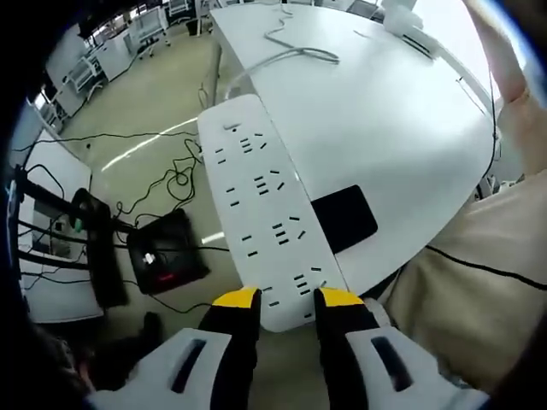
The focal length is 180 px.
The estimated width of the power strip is 7.2 cm.
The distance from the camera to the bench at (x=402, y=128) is 20.5 cm.
